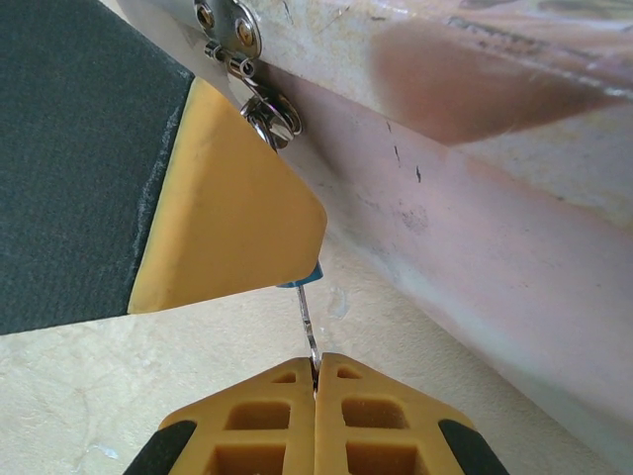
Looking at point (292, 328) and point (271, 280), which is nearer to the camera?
point (271, 280)

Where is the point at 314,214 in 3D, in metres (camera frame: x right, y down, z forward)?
(0.000, -0.004, 0.082)

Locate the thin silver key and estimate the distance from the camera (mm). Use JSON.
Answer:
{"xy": [308, 322], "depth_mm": 166}

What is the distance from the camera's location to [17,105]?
0.049 metres

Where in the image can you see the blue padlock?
(302,282)

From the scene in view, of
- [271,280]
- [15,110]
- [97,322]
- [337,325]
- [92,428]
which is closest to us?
[15,110]

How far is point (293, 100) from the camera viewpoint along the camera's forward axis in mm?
91

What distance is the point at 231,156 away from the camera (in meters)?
0.061

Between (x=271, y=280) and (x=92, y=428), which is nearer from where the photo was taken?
(x=271, y=280)

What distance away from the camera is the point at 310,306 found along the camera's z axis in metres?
0.173

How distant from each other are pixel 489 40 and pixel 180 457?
0.068 m

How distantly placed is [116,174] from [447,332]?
12.9cm

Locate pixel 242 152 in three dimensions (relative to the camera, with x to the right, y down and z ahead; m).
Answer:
(-0.011, -0.013, 0.063)

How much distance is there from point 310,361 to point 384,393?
0.021 m

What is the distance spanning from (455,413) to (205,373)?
14.0 cm

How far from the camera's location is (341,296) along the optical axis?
6.64 inches

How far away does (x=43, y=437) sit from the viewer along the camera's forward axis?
0.204m

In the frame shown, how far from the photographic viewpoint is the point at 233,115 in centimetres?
6.0

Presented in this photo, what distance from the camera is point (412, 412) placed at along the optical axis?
0.067m
